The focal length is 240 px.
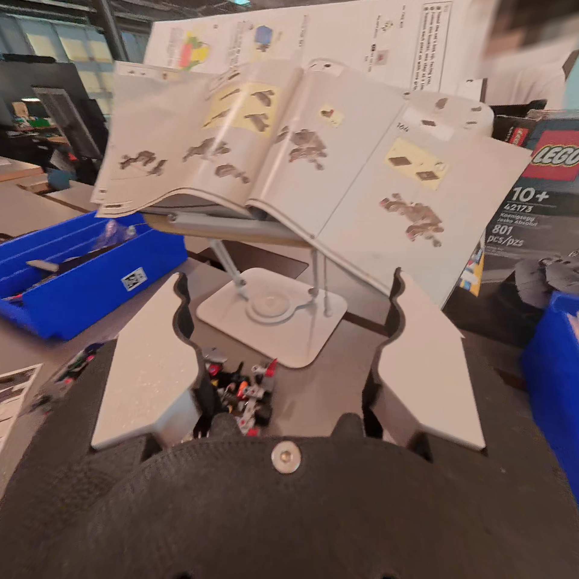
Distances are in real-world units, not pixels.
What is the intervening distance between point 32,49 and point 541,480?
25.375 ft

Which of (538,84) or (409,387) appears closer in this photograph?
(409,387)

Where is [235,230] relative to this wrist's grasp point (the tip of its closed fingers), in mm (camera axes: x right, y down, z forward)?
(-63, -53, 128)

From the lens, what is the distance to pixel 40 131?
4051mm

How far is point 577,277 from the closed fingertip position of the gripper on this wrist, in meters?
0.33

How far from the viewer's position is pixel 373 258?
236mm

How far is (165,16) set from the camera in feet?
16.31

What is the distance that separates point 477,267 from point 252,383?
28.5cm

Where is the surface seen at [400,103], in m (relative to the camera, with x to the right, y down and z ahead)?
(0.120, -0.200, 0.262)

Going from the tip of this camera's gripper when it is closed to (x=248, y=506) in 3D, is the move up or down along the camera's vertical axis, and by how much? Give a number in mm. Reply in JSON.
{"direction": "down", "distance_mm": 53}

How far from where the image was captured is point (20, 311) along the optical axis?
36.0cm

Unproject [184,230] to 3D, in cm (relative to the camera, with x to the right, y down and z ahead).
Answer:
(-13.4, -7.6, 31.1)

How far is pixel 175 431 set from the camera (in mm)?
64

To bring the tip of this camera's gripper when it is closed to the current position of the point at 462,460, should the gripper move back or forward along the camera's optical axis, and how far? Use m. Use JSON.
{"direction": "back", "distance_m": 0.100}

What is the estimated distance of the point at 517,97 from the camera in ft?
2.36

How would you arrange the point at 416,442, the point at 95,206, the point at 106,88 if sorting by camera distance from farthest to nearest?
the point at 106,88 → the point at 95,206 → the point at 416,442

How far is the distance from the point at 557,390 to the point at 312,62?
420mm

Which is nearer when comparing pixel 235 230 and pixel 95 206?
pixel 235 230

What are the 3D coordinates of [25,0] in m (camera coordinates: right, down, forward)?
(-4.371, -4.786, 4.026)

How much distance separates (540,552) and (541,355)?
0.33m

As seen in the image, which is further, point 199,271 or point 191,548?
point 199,271

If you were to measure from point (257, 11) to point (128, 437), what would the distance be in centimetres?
48.2

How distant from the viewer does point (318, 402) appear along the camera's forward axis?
0.29m

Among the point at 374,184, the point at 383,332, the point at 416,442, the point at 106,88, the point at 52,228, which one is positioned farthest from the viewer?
the point at 106,88

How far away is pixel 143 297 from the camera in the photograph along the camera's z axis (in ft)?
1.50

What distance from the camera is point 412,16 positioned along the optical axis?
27.6 centimetres

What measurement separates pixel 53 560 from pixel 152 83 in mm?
449
